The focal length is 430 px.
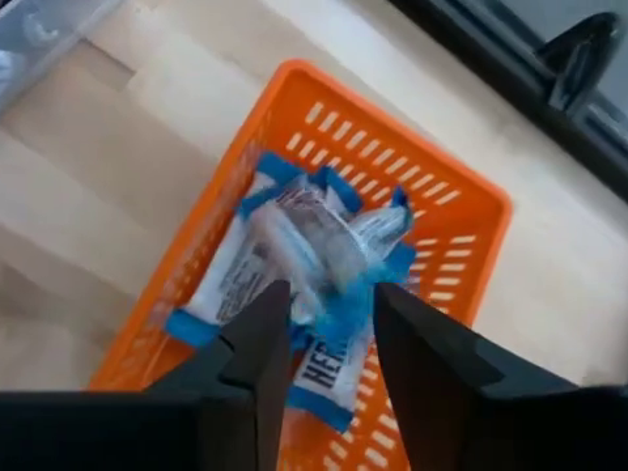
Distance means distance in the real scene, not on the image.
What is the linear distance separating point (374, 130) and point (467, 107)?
108 millimetres

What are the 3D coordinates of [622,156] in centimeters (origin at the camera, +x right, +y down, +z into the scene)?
(18.5, -4.8, 25.9)

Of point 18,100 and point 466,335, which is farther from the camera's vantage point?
point 18,100

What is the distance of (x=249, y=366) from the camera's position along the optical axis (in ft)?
0.21

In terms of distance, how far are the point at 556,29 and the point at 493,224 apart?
18.9 cm

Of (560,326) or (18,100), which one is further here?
(560,326)

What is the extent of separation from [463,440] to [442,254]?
141 mm

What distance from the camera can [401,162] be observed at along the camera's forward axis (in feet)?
0.61

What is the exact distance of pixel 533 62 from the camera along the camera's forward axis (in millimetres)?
247

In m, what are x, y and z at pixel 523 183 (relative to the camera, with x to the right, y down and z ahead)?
(0.125, -0.031, 0.257)

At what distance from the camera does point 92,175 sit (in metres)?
0.18

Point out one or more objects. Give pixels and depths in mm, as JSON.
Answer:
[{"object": "blue-and-white bar", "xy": [318, 262], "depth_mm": 174}, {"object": "orange basket", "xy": [463, 217], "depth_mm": 194}]

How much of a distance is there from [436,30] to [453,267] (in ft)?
0.48

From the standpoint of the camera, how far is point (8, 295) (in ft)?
0.56

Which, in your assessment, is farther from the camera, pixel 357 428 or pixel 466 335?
pixel 357 428

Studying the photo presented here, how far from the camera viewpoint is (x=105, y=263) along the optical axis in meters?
0.18

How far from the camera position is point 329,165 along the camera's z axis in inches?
8.02

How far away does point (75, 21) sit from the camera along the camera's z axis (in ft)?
0.61
